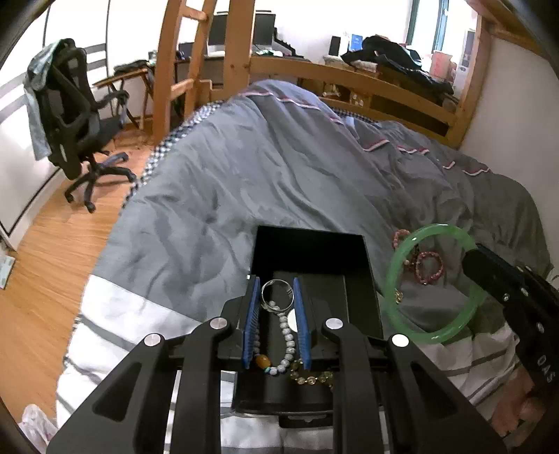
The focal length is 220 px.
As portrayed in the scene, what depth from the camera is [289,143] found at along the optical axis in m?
0.381

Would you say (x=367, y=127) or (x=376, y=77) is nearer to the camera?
(x=367, y=127)

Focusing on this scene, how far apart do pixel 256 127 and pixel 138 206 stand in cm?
26.4

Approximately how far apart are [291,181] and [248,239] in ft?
0.419

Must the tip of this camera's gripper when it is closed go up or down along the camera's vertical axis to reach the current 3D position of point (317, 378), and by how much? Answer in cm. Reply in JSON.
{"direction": "down", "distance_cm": 10.9}

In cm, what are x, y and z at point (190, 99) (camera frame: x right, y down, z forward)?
(-33.1, -50.7, 65.8)

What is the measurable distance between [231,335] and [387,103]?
106.7cm

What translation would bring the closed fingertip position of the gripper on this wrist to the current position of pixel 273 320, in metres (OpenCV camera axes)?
(-0.004, 0.058, 0.085)

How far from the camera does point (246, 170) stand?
1.060 feet

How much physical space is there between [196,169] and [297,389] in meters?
0.292

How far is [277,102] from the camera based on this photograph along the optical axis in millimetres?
423

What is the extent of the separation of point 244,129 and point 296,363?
0.367 m

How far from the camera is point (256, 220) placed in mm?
278

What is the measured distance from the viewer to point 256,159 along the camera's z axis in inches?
13.48

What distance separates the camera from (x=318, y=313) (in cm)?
8.8

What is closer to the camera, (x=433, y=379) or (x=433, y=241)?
(x=433, y=379)

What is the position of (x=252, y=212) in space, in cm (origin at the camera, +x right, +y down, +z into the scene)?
(-3.3, -2.6, 28.3)

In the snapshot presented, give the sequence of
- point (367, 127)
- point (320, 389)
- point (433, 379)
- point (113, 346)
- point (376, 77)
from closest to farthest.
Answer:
point (433, 379) → point (113, 346) → point (320, 389) → point (367, 127) → point (376, 77)

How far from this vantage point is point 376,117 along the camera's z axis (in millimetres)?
742

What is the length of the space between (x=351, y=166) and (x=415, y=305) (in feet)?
0.822

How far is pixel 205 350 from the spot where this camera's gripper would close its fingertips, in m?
0.072

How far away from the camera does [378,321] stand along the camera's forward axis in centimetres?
16.0

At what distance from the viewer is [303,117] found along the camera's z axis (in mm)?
417

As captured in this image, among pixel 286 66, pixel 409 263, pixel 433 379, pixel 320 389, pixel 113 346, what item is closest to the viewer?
pixel 433 379

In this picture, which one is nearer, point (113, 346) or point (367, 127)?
point (113, 346)

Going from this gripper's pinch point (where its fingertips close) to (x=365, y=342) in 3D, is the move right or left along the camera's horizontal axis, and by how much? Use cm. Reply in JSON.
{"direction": "right", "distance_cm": 3.2}

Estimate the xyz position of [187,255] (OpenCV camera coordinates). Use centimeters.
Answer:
(-9.4, 2.4, 21.2)
